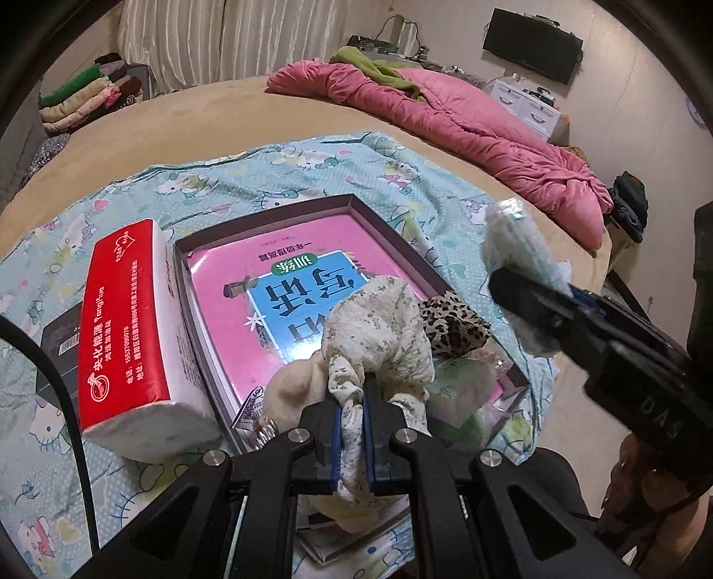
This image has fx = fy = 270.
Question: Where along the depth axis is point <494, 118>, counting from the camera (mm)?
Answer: 606 millimeters.

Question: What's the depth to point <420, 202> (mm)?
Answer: 392 millimeters.

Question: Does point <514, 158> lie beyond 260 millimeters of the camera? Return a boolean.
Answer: True

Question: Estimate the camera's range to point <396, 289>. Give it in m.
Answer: 0.13 meters.

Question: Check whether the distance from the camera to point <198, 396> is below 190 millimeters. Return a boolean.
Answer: True

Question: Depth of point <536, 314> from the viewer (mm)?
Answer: 98 millimeters.

